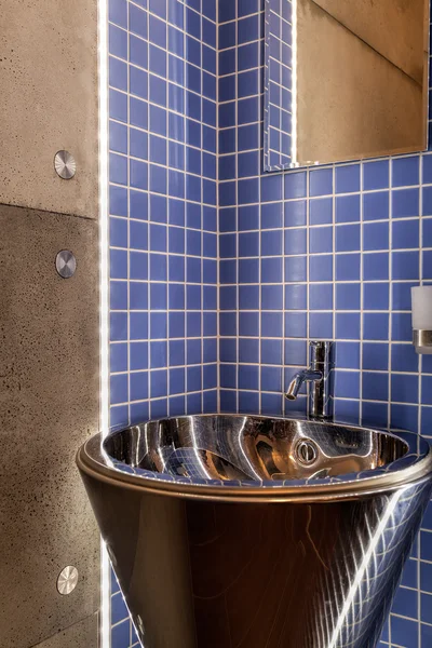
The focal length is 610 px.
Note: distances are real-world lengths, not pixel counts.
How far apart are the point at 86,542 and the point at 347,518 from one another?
2.16ft

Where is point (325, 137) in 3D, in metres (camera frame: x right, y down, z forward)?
(0.26, -0.45, 1.46)

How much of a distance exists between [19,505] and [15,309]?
1.20 feet

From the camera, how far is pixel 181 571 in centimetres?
85

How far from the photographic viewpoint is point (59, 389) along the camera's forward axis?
3.96ft

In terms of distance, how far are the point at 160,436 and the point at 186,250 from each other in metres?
0.48

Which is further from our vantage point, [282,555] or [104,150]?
[104,150]

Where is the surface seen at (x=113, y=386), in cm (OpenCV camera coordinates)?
(-23, 14, 134)

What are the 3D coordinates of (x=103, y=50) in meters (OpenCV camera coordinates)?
(-0.24, -0.59, 1.31)

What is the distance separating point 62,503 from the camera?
1.21 m

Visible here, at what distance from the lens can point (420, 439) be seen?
117 centimetres

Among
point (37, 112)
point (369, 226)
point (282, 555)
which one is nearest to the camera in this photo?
point (282, 555)

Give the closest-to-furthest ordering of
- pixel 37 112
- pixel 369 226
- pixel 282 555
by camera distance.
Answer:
1. pixel 282 555
2. pixel 37 112
3. pixel 369 226

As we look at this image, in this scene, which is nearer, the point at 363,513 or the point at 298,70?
the point at 363,513

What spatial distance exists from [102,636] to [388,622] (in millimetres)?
635

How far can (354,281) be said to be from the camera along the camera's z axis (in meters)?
1.43

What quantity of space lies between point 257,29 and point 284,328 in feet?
2.58

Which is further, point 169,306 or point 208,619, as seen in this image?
point 169,306

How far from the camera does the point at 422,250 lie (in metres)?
1.34

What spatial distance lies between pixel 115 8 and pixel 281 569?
3.89 ft

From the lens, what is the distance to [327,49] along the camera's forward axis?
147 centimetres

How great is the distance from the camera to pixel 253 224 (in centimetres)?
160

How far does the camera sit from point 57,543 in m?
1.20
